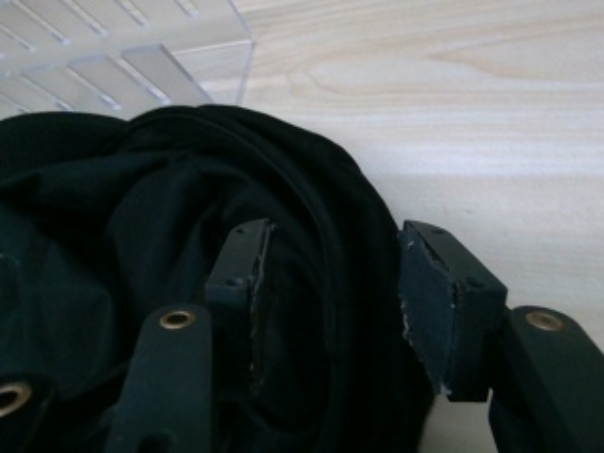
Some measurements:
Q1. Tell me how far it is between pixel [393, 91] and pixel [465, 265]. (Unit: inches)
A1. 6.4 in

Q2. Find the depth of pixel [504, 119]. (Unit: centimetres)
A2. 19.4 cm

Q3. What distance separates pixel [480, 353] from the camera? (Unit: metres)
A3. 0.074 m

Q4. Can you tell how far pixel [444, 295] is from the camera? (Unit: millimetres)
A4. 76 mm

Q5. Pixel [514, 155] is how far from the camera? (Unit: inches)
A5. 7.3 in

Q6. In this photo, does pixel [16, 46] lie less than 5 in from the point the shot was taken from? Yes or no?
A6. no

